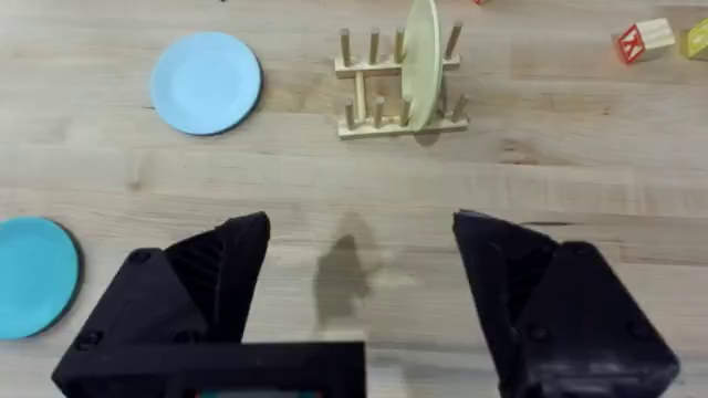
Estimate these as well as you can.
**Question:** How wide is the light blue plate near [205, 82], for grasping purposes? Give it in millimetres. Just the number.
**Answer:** 115

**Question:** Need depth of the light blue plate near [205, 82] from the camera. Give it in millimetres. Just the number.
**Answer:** 422

